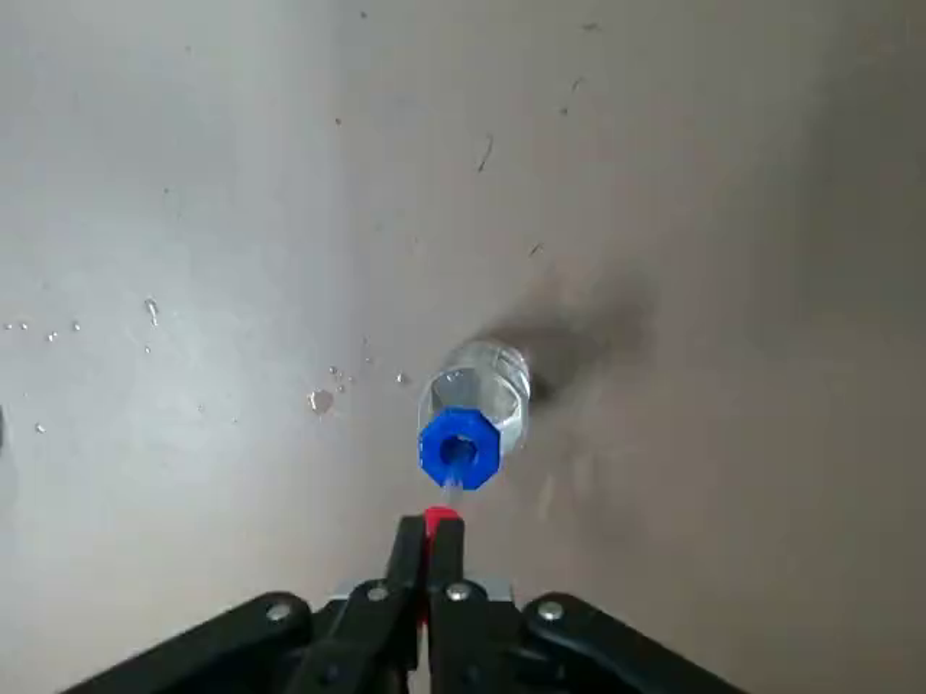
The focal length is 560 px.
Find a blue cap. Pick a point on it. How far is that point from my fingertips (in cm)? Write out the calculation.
Where the fingertips would meet: pixel (434, 545), depth ≈ 15.6 cm
Blue cap: pixel (460, 444), depth ≈ 24.3 cm
Ahead = object depth - fingertip depth = 24.3 - 15.6 = 8.7 cm
Right of the fingertips ≈ 0.7 cm
Down from the fingertips ≈ -1.3 cm
Total distance = √(ahead² + right² + down²) = √(8.7² + 0.7² + (-1.3)²) = 8.8 cm
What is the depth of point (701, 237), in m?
0.306
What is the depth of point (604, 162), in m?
0.303
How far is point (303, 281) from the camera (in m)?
0.340
